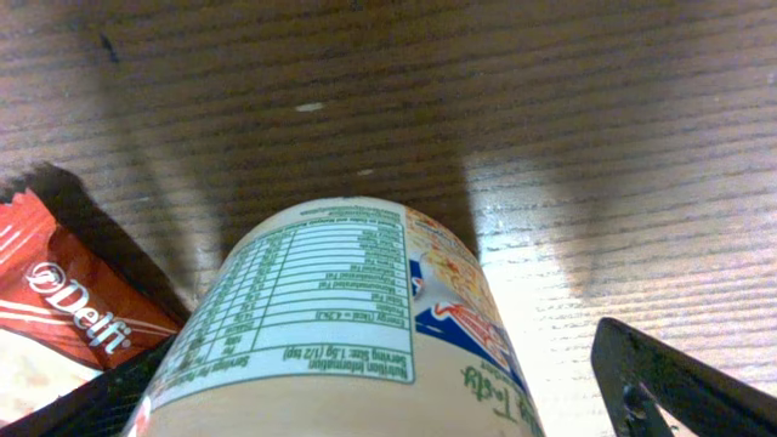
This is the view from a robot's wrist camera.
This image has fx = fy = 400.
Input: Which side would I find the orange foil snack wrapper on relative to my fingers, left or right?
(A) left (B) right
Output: A
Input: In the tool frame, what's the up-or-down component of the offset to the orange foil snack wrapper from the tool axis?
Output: Up: 2.0 cm
